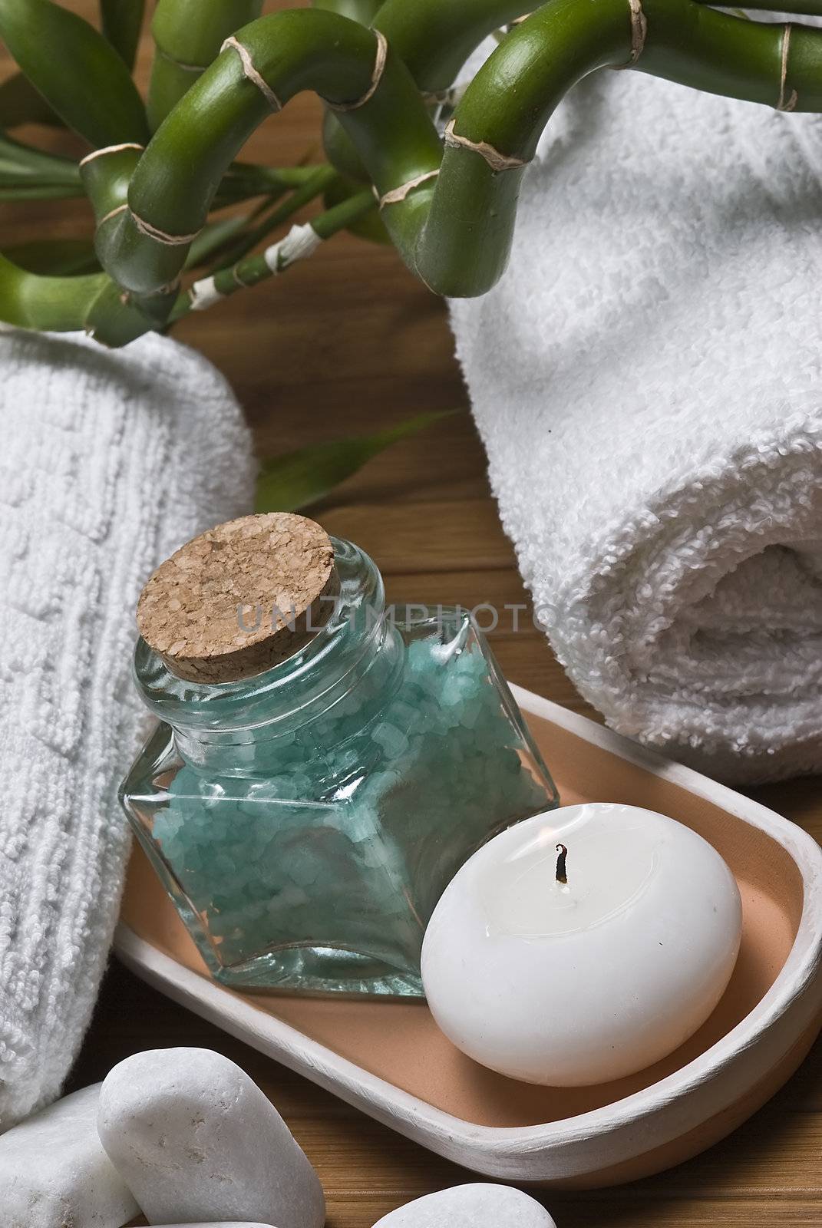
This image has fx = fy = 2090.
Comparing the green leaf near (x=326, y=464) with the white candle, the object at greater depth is the green leaf.
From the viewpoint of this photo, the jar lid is 0.36 metres away.
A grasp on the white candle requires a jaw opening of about 0.05 metres.
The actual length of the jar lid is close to 0.04 metres.
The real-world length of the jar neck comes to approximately 0.04 metres.
